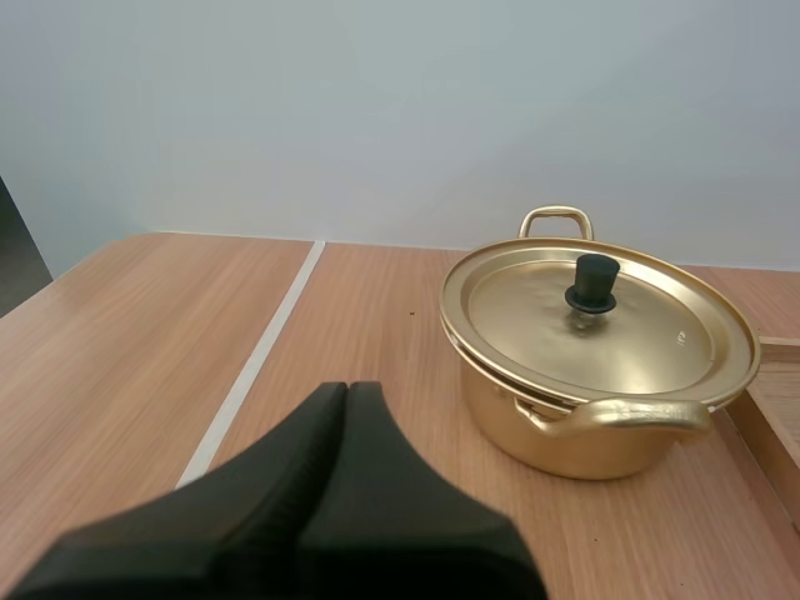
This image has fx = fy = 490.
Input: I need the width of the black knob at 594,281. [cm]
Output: Something like 2 centimetres.
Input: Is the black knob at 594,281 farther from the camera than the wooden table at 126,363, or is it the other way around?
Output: It's the wooden table.
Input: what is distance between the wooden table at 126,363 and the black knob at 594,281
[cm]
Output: Straight line: 32 centimetres.
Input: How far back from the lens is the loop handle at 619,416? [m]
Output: About 0.19 metres from the camera.
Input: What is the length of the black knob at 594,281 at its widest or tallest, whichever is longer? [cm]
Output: 3 centimetres or so.
